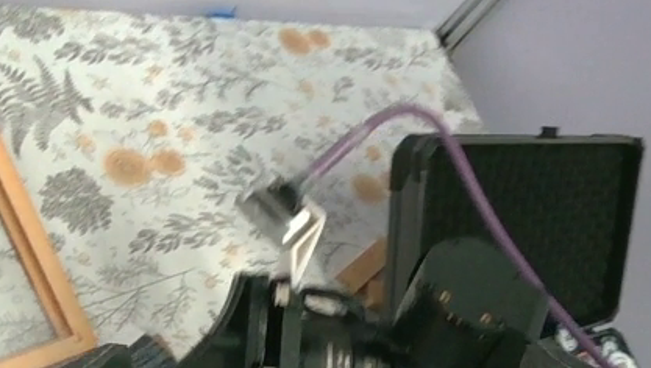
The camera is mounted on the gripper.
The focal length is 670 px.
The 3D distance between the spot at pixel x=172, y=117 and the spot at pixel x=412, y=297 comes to 39.7 cm.
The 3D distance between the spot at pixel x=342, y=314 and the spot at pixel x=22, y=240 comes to 28.0 cm.
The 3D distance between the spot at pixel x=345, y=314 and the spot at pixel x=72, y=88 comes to 37.8 cm.
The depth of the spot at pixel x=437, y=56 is 95.5 cm.
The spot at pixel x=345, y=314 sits 38.1 cm from the camera.
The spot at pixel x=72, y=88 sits 62.5 cm from the camera.
